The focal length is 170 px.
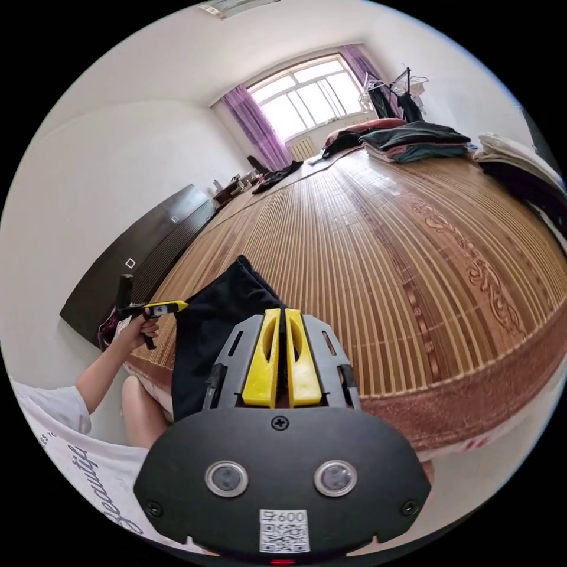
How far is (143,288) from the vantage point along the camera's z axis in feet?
4.554

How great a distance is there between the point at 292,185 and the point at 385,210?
86.1 cm

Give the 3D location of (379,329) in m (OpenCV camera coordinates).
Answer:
(0.146, 0.058, 0.217)

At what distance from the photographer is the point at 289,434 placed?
3.9cm

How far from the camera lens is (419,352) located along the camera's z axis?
0.161m

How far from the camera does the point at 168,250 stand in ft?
5.664

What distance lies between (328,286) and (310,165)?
1491 mm

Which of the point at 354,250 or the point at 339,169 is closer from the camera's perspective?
the point at 354,250

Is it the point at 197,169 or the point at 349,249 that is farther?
the point at 197,169

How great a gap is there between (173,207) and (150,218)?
0.424 metres

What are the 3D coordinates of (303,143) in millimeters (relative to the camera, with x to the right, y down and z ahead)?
(624, -3953, 3456)

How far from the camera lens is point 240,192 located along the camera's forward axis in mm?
2479

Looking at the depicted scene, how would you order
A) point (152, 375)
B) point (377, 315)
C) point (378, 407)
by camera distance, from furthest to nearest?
point (152, 375) → point (377, 315) → point (378, 407)

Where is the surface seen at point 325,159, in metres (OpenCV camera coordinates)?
(0.379, -1.117, 1.137)

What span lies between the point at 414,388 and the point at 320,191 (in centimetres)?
79.9

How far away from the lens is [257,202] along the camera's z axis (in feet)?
3.826

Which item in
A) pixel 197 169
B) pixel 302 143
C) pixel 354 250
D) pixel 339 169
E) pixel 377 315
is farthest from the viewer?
pixel 302 143

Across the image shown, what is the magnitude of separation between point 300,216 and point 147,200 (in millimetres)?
2253

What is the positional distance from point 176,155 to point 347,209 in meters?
3.295

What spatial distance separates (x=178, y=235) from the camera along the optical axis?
74.05 inches

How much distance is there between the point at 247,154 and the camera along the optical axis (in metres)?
3.802

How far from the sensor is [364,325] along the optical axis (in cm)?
23.5

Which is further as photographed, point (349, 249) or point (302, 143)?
point (302, 143)
